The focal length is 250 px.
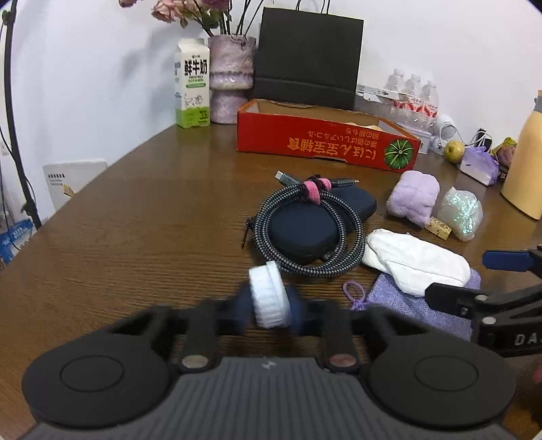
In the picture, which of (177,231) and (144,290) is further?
(177,231)

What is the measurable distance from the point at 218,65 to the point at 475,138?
881 mm

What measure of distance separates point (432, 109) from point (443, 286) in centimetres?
70.9

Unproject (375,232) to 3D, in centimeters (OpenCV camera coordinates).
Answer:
(9.7, 0.7, 21.9)

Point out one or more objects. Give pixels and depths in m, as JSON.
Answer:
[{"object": "white ribbed cap", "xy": [270, 295], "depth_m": 0.122}, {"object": "brown tabletop", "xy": [136, 220], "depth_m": 0.233}]

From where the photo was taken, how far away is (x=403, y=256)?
193 mm

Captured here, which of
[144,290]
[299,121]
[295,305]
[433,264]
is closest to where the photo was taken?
[295,305]

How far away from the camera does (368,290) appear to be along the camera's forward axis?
175 mm

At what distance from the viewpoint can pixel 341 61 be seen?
496 millimetres

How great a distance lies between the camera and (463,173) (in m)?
0.510

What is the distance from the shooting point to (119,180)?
1.010 ft

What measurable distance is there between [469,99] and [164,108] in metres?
1.022

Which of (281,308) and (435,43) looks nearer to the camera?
(281,308)

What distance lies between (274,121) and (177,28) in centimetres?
52.4

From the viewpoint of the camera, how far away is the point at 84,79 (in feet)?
1.950

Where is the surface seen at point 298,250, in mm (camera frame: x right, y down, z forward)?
(21, 18, 183)

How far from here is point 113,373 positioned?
46 millimetres

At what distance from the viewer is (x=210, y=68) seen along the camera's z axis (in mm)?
515
